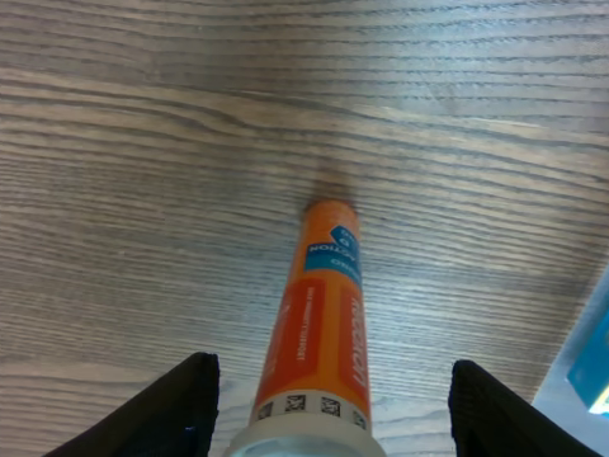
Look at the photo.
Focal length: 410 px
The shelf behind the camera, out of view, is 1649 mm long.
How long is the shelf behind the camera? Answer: The shelf is 1649 mm long.
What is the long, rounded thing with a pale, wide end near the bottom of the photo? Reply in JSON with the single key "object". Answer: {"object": "tube"}
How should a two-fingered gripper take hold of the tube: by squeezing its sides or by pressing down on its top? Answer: By squeezing its sides
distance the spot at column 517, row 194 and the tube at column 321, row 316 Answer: 0.127 metres
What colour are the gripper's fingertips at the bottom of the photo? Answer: The gripper's fingertips are black.
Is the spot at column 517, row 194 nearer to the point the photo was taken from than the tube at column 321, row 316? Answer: nope
